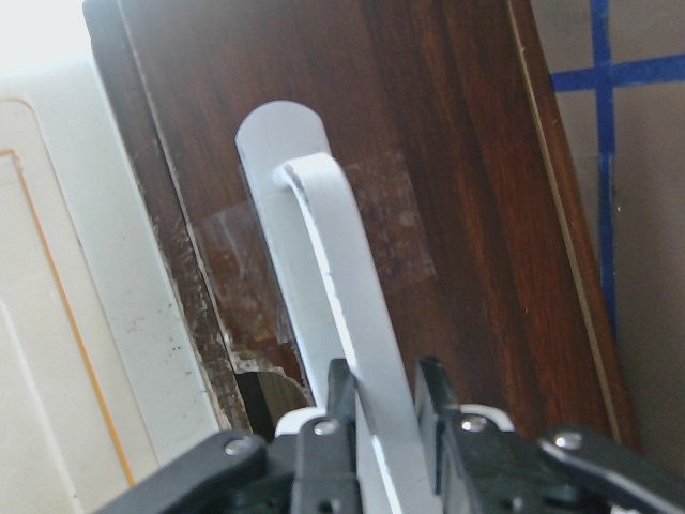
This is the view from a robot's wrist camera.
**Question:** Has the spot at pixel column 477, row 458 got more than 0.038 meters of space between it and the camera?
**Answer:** yes

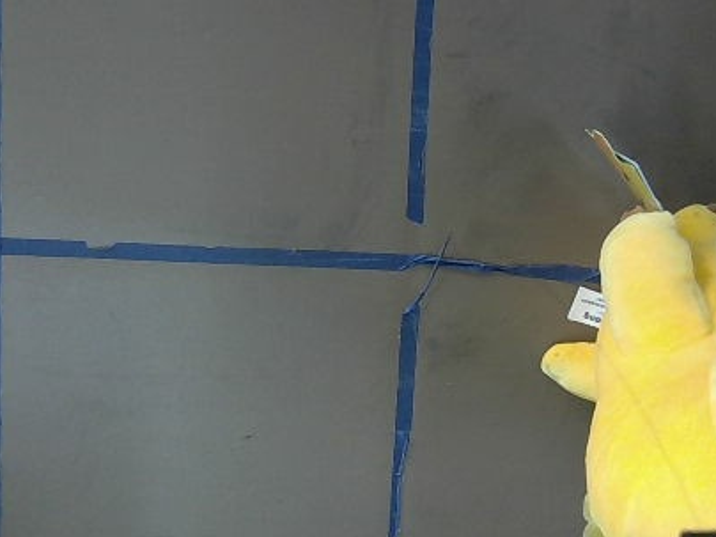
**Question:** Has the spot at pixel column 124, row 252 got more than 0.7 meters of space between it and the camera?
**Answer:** no

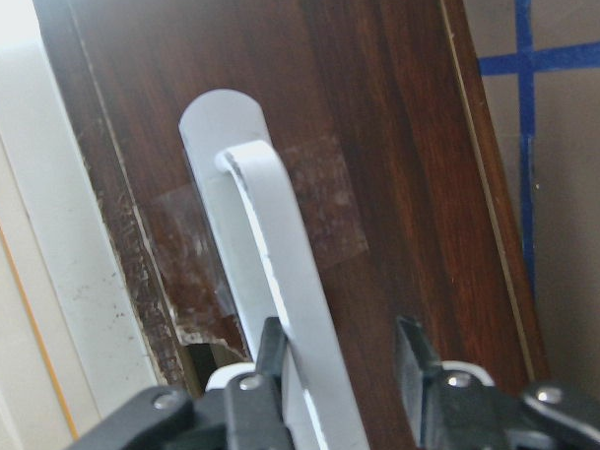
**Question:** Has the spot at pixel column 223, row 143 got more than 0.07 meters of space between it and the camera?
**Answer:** yes

